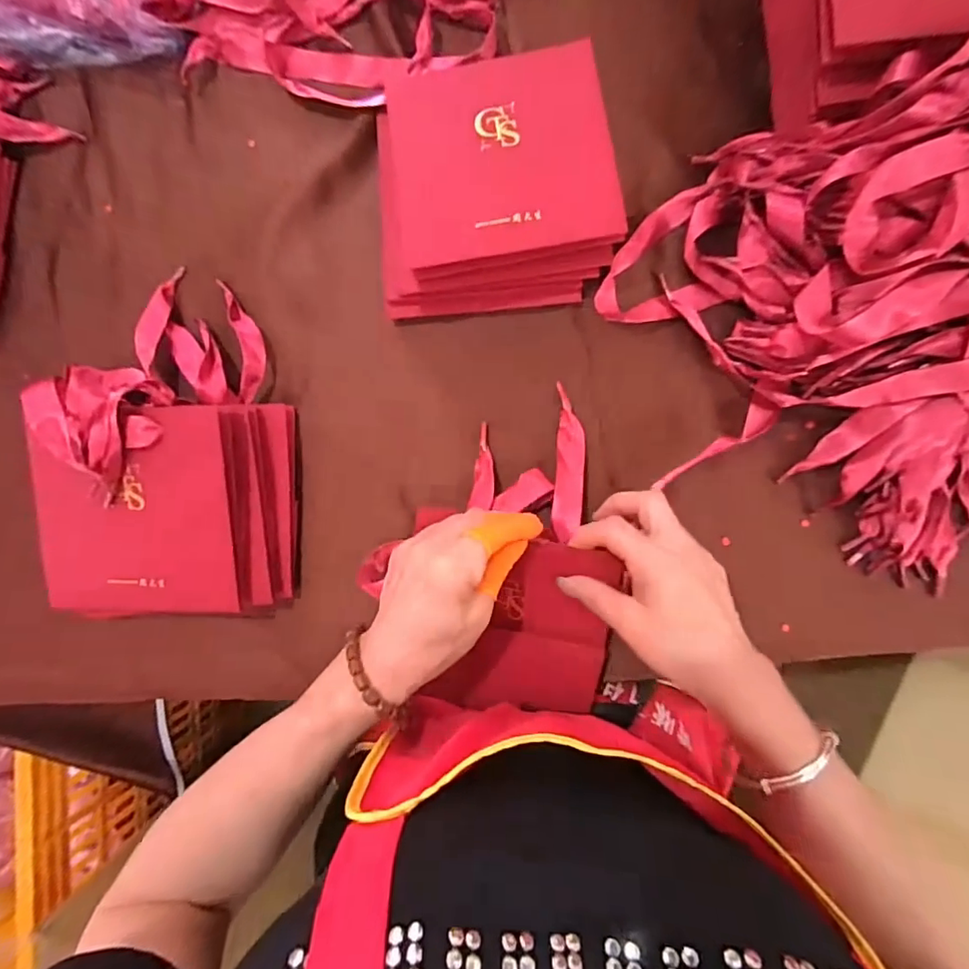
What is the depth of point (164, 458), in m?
0.31
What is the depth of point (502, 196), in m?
0.32
